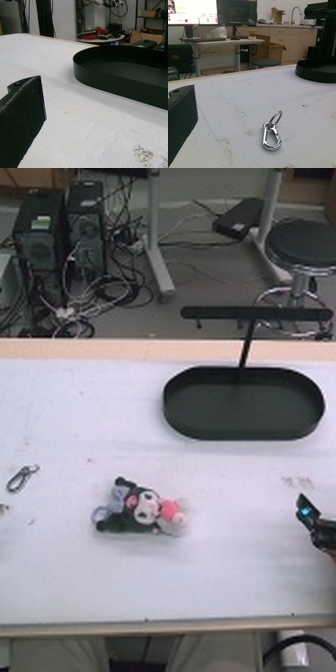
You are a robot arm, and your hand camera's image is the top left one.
what is distance of the black oval tray at (159, 79) to the camera
12.5 inches
please estimate depth for pixel (94, 4)
123.7 inches
How much distance separates the camera from pixel (118, 138)?
7.7 inches
depth of pixel (167, 34)
13.0 inches
how far away is pixel (64, 134) from the black oval tray at (159, 79)
7.6 inches
